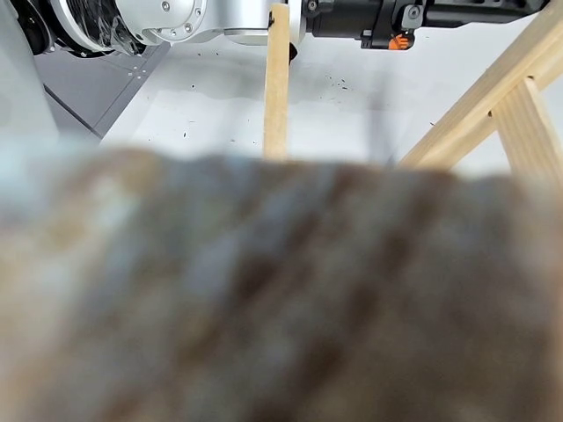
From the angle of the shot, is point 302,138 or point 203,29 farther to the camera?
point 302,138

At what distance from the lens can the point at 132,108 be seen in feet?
0.931

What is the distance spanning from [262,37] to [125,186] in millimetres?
161

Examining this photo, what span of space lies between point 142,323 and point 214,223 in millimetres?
31

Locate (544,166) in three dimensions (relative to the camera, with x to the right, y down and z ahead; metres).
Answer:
(0.144, -0.032, 0.141)

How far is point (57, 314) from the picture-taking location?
0.062 m

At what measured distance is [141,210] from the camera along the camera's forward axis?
0.077m

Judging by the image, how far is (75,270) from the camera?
68 mm

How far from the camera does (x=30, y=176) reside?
82 millimetres

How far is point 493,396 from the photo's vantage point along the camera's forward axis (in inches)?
2.40

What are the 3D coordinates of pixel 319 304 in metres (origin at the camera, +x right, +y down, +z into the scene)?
(0.012, 0.020, 0.069)

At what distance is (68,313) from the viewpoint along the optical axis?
63 mm

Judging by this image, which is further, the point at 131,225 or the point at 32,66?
the point at 32,66

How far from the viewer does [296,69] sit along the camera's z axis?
1.068 feet

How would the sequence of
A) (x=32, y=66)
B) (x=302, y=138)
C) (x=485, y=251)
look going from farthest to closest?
(x=302, y=138)
(x=32, y=66)
(x=485, y=251)

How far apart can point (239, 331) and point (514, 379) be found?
6.7cm

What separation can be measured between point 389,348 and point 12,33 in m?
0.266

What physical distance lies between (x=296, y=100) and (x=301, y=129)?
1.62 inches

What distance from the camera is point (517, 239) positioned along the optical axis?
9.0 centimetres

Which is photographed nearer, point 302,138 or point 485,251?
point 485,251

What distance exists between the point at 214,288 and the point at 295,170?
0.046m

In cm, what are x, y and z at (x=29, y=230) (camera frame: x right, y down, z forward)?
(-6.7, 0.1, 7.3)

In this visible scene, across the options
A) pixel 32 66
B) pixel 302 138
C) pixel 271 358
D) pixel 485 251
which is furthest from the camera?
pixel 302 138
